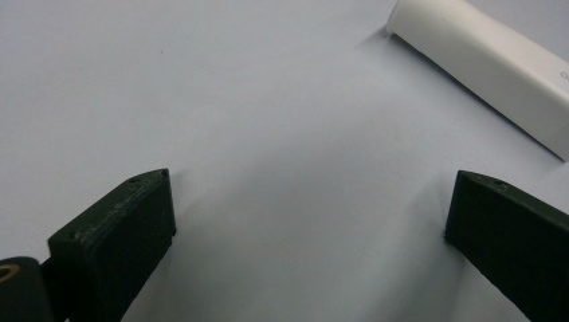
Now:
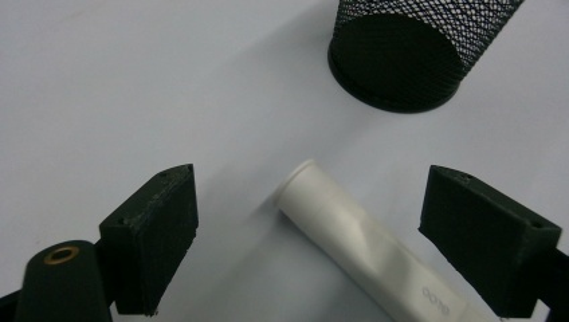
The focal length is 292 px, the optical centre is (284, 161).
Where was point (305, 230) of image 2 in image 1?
[423, 43]
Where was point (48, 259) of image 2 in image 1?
on the gripper
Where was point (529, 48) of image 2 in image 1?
out of view
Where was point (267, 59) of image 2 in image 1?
out of view
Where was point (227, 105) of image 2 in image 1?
out of view
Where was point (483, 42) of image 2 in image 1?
out of view
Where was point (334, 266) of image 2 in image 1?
[446, 89]
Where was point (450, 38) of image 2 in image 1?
out of view
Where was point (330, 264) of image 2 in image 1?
[442, 87]
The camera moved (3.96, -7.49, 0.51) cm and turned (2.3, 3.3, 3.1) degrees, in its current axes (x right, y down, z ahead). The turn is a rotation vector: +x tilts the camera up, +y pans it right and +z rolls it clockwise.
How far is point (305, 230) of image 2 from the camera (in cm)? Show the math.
In image 1: (423, 43)
Lens distortion: small
Without the rotation = (423, 43) rotated by (-2.3, -3.3, -3.1) degrees = (395, 53)
Parallax in y = 53 − 230 = -177 px
Pixels from centre = 53 − 161 = -108 px
Depth = (focal length × move down − pixels from centre × move ahead) ÷ parallax = (292 × (-7.49) − (-108) × 0.51) ÷ (-177) = (-2187.08 − (-55.08)) ÷ (-177) = -2132 ÷ (-177) = 12.0 cm
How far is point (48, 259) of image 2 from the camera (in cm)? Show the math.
In image 1: it moves with the camera, so can't triangulate
Estimated depth ≈ 5.6 cm
